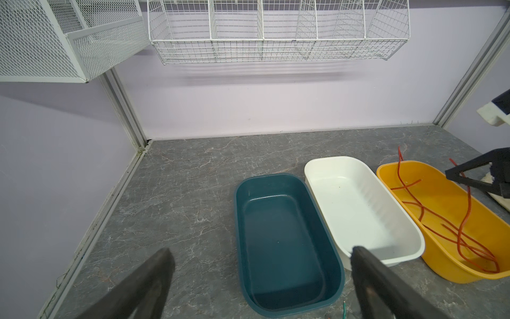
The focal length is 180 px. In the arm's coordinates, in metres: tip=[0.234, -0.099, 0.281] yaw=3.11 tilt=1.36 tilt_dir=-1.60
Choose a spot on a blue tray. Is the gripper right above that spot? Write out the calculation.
Blue tray: at (281, 234)
Going straight down, the gripper lands: below the picture
Gap right in the picture ≈ 0.058 m
Gap up in the picture ≈ 0.160 m
Picture right, in the arm's axes = (cos(yaw), sin(yaw)) = (cos(3.11), sin(3.11)) = (-1.000, 0.032)
Picture up, in the arm's axes = (-sin(yaw), cos(yaw)) = (-0.032, -1.000)
Move = gap right · picture right + gap up · picture up = 0.058 · (-1.000, 0.032) + 0.160 · (-0.032, -1.000) = (-0.063, -0.158) m
New position = tip + move = (0.234, -0.099) + (-0.063, -0.158) = (0.171, -0.257) m
Length of the move = √((-0.063)² + (-0.158)²) = 0.170 m
Lined up (within 0.02 m)? 0.170 ≥ 0.02, so no
